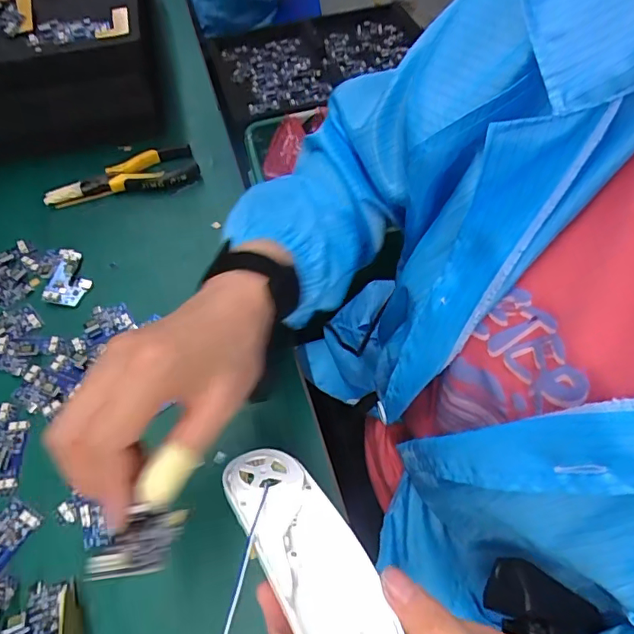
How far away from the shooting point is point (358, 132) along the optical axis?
35.6 centimetres

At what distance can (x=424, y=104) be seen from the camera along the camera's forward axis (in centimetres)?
29.1

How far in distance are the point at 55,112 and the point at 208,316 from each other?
1.355ft

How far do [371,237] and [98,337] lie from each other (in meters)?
0.26

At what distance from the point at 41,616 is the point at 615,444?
1.159 feet

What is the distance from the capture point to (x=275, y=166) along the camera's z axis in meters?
0.83

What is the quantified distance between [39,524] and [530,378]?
346 millimetres

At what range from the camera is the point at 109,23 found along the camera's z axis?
22.32 inches

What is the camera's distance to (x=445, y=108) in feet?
0.90

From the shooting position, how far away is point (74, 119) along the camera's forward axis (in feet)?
1.80

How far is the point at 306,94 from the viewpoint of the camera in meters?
0.94

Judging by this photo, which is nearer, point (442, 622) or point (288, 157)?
point (442, 622)

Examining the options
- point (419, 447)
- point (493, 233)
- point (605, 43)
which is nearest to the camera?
point (605, 43)

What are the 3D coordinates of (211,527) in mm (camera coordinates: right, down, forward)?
(-78, 156, 365)

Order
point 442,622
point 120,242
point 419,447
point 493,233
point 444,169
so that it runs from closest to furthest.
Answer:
point 442,622
point 493,233
point 444,169
point 419,447
point 120,242

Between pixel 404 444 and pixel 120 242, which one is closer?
pixel 404 444

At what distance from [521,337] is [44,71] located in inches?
20.38

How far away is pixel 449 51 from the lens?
27.2cm

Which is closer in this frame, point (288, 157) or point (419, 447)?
point (419, 447)

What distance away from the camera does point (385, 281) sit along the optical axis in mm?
633

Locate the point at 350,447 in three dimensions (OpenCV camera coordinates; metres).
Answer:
(0.037, 0.143, 0.540)

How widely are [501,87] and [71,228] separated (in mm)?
440

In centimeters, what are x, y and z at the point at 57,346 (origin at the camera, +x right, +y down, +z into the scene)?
(-22.9, 2.6, 43.5)
